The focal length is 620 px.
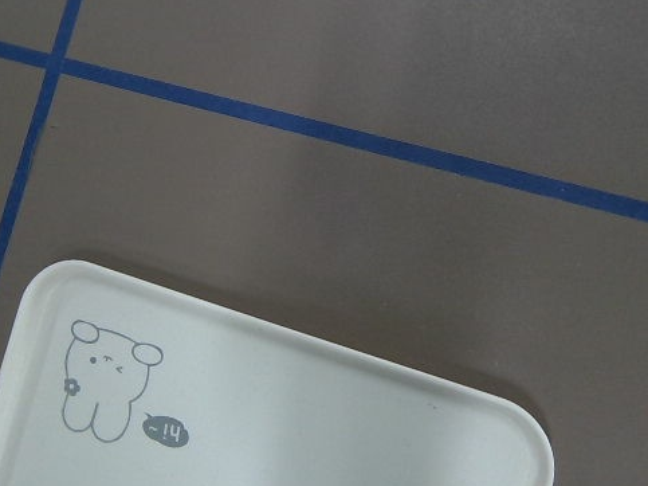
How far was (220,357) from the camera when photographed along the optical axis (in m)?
0.356

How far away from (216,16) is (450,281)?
0.681ft

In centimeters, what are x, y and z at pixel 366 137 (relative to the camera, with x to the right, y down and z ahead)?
(2.4, -6.0, 35.0)

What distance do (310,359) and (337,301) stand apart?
0.116 ft

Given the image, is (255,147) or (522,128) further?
(255,147)

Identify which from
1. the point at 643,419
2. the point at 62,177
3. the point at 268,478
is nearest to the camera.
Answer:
the point at 643,419

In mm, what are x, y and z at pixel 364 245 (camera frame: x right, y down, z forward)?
(23, 1, 349)

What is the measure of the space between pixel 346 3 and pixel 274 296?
0.572 ft

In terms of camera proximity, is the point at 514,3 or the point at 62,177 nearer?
the point at 514,3

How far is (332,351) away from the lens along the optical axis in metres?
0.344

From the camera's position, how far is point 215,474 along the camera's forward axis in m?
0.356

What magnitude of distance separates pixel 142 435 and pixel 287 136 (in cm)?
19.3

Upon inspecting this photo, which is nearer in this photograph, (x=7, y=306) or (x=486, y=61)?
(x=486, y=61)

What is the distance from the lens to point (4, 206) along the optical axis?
0.385 meters

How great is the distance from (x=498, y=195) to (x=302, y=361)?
142 mm

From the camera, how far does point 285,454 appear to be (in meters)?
0.350

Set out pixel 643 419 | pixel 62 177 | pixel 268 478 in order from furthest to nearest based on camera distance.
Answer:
pixel 62 177, pixel 268 478, pixel 643 419

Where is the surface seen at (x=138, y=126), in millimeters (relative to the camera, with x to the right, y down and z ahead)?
(-112, -70, 372)

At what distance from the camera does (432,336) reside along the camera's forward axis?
1.121ft

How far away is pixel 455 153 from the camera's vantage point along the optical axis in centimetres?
34.3

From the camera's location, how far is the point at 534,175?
0.335 m

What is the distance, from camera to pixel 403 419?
339mm

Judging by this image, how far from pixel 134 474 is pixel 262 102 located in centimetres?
22.9
